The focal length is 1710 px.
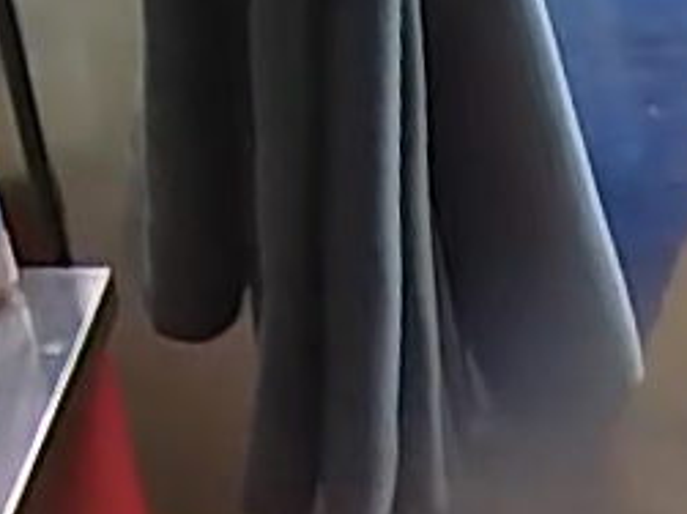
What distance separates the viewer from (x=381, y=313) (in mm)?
732

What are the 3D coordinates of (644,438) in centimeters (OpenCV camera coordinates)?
(21.1, 12.8, 119.0)

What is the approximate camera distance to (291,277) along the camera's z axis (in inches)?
29.39

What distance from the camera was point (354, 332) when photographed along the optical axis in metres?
0.735

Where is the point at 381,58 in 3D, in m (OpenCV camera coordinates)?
(0.015, -0.080, 0.688)

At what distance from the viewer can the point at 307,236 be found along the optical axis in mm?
731

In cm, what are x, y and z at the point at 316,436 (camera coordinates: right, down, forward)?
(-1.2, 7.8, 75.5)

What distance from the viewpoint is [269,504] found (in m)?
0.772

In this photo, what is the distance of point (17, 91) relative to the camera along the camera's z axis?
35.78 inches

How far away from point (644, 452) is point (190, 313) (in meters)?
0.489

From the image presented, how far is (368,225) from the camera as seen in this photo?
2.385 ft

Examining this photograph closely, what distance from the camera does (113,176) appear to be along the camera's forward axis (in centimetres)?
96.9

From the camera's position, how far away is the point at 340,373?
740mm

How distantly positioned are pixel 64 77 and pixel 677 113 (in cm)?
32.7

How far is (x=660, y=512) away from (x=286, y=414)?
1.731 feet
